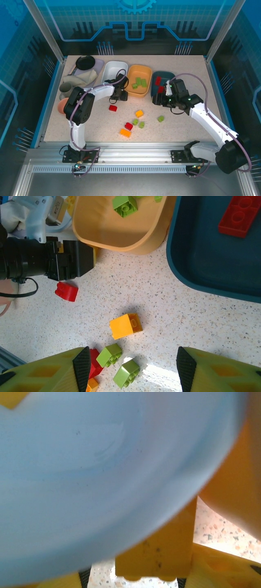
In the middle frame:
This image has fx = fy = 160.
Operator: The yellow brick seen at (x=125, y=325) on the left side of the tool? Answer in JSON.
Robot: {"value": true}
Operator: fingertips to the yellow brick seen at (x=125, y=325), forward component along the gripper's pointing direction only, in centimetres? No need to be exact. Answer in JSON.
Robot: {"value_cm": 13}
